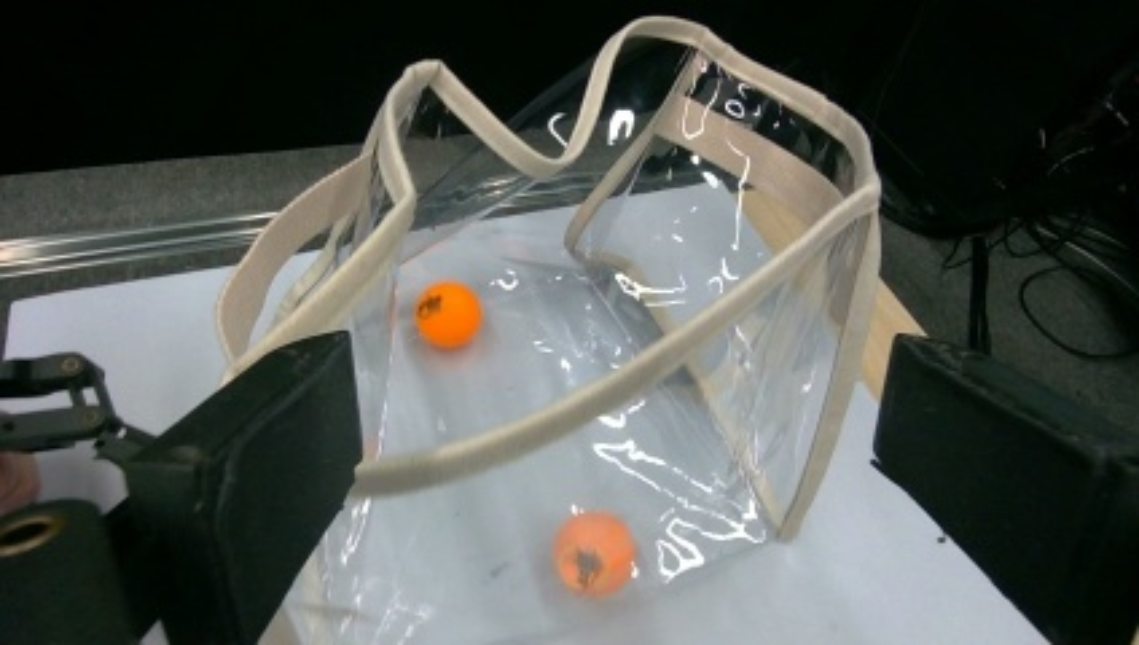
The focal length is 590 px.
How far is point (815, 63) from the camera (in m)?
1.287
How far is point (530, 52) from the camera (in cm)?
122.1
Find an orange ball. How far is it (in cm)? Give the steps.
Pixel: (449, 310)
Edges: (417, 315), (482, 315)
Size in pixels = 482 - 417 = 65 px
Actual size ≈ 3.8 cm
Depth = focal length · actual size / size in pixels = 590 · 3.8 / 65 = 34.5 cm
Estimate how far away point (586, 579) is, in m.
0.273
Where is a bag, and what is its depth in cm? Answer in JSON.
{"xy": [646, 219], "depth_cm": 45.5}
